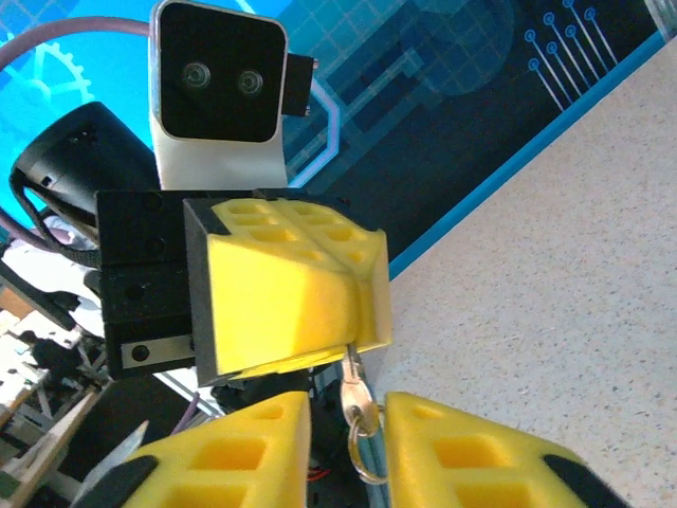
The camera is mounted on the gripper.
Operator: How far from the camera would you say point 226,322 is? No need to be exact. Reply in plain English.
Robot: About 4 inches.
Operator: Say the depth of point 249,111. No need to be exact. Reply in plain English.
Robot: Roughly 6 inches.
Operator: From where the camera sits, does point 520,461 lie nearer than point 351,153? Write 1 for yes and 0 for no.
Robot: 1
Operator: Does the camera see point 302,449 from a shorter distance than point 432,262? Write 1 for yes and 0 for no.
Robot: 1
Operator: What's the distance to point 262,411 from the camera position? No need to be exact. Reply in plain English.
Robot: Roughly 3 inches from the viewpoint.
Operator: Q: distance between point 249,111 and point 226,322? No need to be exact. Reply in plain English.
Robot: Estimated: 3 inches.
